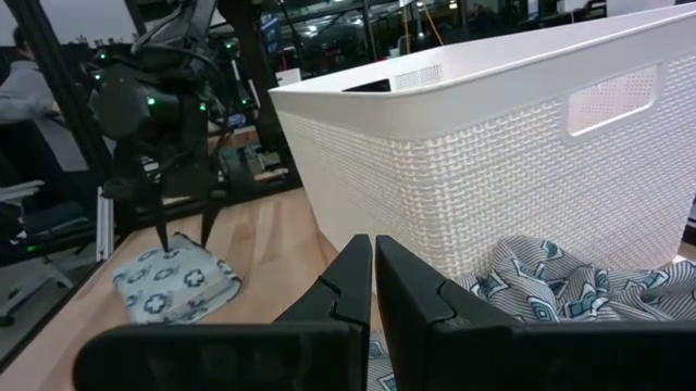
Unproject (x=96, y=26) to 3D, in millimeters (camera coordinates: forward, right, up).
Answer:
(3305, -2375, 1595)

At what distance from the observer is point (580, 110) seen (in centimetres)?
21.0

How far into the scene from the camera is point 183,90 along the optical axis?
42.8cm

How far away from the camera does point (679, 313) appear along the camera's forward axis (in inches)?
7.49

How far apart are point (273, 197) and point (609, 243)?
59.8 centimetres

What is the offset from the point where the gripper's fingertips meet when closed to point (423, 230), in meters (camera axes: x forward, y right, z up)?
(0.094, 0.033, -0.002)

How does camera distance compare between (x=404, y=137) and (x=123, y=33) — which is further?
(x=123, y=33)

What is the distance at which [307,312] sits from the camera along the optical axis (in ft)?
0.201

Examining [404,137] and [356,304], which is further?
[404,137]

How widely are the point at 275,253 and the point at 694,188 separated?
0.460 meters

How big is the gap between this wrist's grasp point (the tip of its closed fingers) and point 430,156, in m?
0.086

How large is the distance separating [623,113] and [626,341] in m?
0.253

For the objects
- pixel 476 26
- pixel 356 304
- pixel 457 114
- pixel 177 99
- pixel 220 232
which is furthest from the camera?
pixel 476 26

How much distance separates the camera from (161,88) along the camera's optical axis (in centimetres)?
40.0

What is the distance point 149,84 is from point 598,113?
415mm

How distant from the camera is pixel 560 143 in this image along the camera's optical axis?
0.681 feet

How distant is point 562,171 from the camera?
0.216 m

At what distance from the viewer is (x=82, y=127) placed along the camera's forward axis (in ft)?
2.112

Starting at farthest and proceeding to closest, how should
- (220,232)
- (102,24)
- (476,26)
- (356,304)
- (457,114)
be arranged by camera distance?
(476,26) > (102,24) > (220,232) > (457,114) > (356,304)

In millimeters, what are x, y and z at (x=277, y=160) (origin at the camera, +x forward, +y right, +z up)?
(838, -165, 83)

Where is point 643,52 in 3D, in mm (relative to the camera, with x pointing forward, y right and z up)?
(209, 177, 85)

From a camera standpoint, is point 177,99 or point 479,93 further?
point 177,99

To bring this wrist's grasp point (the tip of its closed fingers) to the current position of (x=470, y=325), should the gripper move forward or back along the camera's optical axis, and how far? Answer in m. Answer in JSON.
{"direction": "back", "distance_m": 0.052}

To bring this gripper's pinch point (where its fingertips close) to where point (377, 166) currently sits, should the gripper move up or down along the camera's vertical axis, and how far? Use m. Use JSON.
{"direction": "up", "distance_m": 0.036}

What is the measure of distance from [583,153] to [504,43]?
0.948 ft

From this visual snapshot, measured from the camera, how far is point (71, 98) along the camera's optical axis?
0.626 meters

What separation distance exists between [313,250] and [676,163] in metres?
0.393
